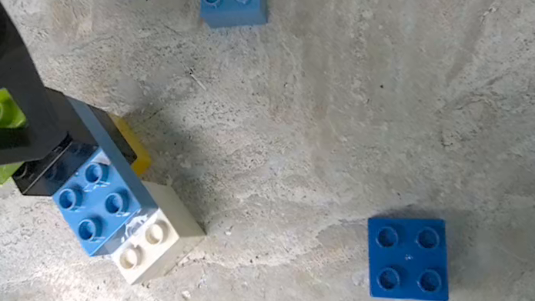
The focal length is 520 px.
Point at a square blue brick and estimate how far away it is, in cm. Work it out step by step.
Location: (406, 270)
Endpoints: (369, 259), (446, 259)
Size in the image = 446 - 369 = 77 px
Real size ~ 3.2 cm
Distance = focal length * real size / size in the image = 520 * 3.2 / 77 = 21.6 cm
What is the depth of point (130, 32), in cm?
29.5
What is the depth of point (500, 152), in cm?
23.6
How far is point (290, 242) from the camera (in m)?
0.255
